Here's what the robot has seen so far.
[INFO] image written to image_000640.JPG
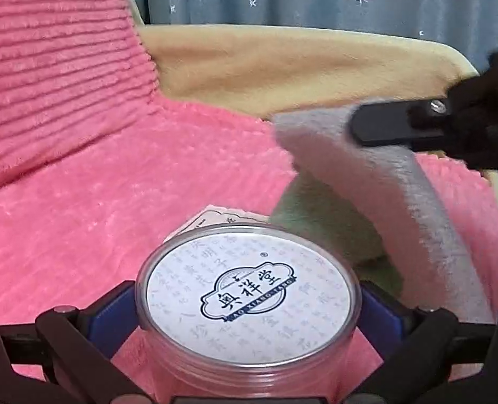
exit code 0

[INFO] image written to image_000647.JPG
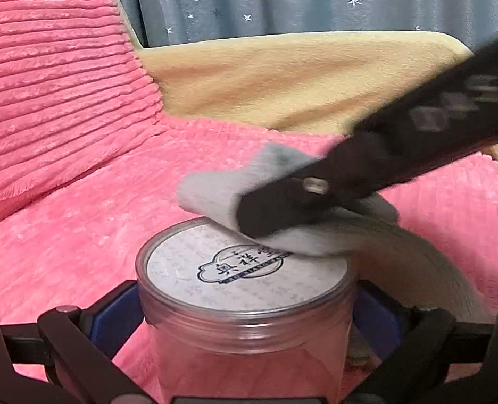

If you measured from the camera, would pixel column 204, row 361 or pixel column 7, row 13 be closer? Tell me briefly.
Looks like pixel column 204, row 361.

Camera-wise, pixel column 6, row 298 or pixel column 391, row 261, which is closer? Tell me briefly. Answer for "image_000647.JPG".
Looks like pixel column 391, row 261.

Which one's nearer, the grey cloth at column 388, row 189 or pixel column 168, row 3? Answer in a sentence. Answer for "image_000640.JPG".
The nearer one is the grey cloth at column 388, row 189.

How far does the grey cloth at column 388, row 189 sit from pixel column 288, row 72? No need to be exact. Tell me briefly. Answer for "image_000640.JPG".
Around 0.47 meters, point to point.

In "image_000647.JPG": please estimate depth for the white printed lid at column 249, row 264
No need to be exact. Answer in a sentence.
It's roughly 0.12 meters from the lens.

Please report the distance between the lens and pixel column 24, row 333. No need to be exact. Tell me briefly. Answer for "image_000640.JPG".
Somewhere near 0.09 meters.

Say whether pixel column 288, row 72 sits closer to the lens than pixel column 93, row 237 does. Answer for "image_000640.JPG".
nope

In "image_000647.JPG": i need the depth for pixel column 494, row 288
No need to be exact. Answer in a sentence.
Pixel column 494, row 288 sits about 0.23 meters away.

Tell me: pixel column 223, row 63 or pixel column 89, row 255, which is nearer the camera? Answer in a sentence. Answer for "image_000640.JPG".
It's pixel column 89, row 255.

